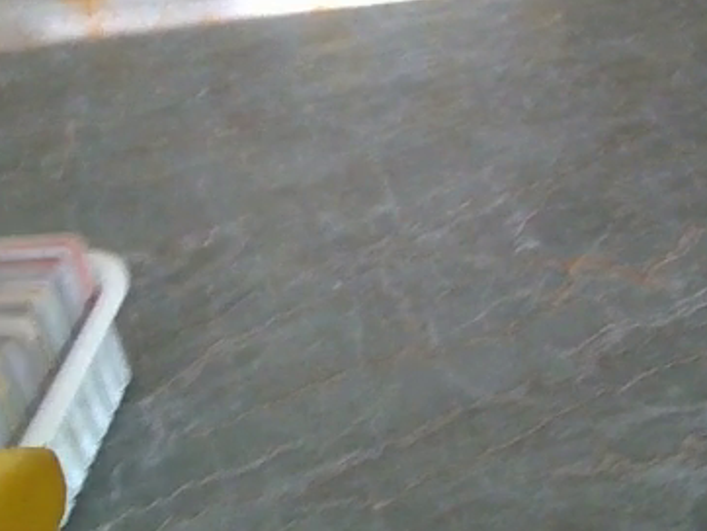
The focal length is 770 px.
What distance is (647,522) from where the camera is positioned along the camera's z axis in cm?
19.9

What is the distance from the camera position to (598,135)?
337mm

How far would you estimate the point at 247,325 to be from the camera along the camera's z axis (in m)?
0.276

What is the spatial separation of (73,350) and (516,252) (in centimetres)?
15.4

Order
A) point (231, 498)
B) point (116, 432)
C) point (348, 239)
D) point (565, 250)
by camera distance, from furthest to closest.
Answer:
point (348, 239)
point (565, 250)
point (116, 432)
point (231, 498)

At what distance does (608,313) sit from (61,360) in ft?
0.554

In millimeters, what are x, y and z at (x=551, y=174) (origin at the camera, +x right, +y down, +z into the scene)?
(85, -39, 319)

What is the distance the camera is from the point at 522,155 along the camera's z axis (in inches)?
13.07

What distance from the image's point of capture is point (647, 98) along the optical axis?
35.5 centimetres

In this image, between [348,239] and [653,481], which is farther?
[348,239]

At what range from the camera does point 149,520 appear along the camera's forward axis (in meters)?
0.224

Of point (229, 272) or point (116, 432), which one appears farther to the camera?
point (229, 272)

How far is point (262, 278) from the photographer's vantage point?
11.55 inches

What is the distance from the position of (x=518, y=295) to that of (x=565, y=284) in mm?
18

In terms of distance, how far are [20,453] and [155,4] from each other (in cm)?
44.0

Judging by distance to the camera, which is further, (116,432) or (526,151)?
(526,151)

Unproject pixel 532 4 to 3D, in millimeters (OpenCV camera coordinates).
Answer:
(110, -161, 452)

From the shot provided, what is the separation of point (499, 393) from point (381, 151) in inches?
5.83

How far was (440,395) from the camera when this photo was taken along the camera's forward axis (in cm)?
24.1

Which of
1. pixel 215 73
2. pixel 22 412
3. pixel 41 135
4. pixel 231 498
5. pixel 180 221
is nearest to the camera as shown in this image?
pixel 22 412

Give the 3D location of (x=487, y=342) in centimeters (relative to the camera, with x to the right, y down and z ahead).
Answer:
(4.5, 2.5, 25.4)

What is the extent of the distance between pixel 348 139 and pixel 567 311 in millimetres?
147

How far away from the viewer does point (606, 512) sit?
0.203 meters
